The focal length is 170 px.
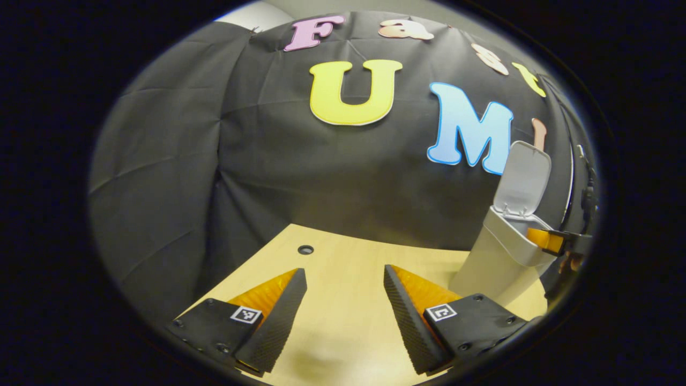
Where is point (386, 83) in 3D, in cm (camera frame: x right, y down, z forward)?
(14.6, -43.0, 43.8)

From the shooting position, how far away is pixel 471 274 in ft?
0.965

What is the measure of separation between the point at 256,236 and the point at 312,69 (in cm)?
91.4

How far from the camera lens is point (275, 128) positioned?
1.910 ft

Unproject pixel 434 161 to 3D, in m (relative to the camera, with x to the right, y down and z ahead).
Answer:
(0.294, -0.131, 0.481)

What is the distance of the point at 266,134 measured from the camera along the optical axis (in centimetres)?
59.9

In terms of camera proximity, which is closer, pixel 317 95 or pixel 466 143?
pixel 466 143

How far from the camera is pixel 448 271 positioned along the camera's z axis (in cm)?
46.7

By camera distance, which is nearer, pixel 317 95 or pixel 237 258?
pixel 317 95

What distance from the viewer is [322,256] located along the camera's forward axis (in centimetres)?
54.1

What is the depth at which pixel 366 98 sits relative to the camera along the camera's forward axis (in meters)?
0.475

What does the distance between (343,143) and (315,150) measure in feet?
0.340

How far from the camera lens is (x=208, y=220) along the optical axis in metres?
0.663

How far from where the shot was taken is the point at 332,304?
35.3 cm

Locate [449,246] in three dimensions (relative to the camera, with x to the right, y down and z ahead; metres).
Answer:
(0.423, 0.219, 0.562)

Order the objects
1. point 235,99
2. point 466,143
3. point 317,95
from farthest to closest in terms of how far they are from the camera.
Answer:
point 235,99 → point 317,95 → point 466,143

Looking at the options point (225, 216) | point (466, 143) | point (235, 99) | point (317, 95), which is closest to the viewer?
point (466, 143)

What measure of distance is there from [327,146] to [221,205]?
67.9 cm

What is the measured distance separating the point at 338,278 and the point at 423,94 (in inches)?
27.93

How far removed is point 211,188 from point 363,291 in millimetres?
830

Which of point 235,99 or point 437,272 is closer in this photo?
point 437,272

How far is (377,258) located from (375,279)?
0.107 metres

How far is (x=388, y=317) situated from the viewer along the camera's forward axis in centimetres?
31.3
